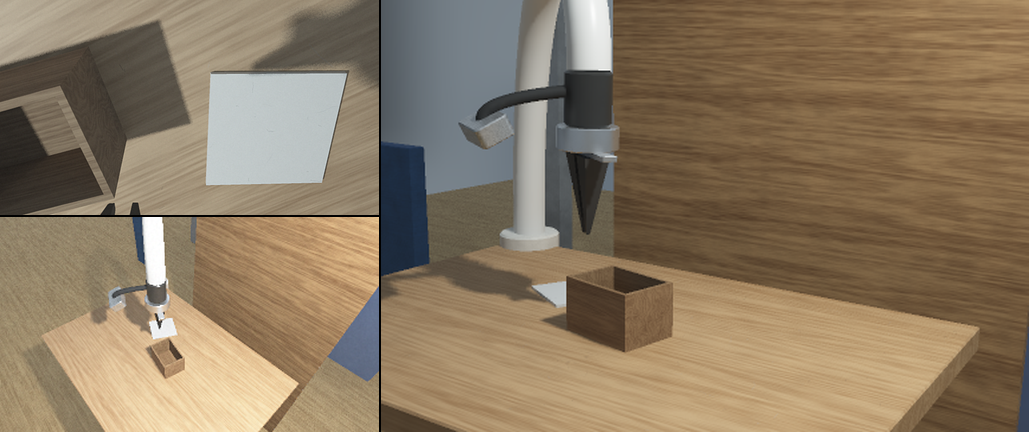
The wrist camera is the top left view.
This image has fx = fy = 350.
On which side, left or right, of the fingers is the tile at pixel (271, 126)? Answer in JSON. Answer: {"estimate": "right"}
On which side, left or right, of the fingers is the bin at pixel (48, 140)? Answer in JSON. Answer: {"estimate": "left"}
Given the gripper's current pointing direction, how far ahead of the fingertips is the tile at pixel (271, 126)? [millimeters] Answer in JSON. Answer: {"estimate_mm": 97}
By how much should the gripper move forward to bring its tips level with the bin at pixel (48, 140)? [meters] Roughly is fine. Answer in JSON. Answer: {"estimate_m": 0.09}
